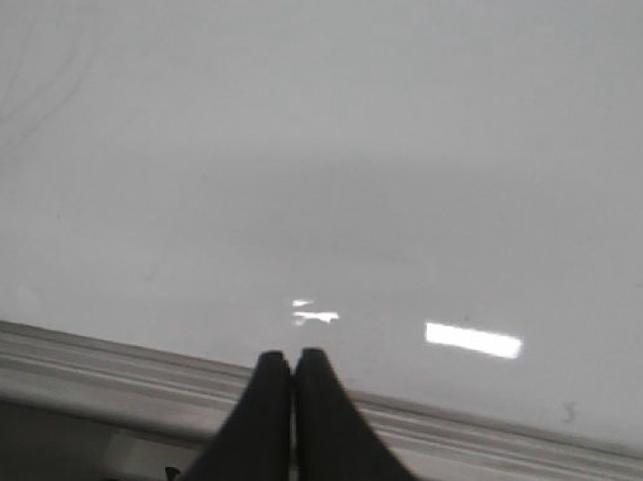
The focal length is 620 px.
### At what distance from the camera does the surface at (45,368) appear in cm? Leave out the unit.
16.1

### At what distance from the camera does the surface at (353,239) appear in cm? Leave out the unit.
16.1

### At what distance from the camera does the surface at (78,151) appear in cm? Leave out the unit.
16.8

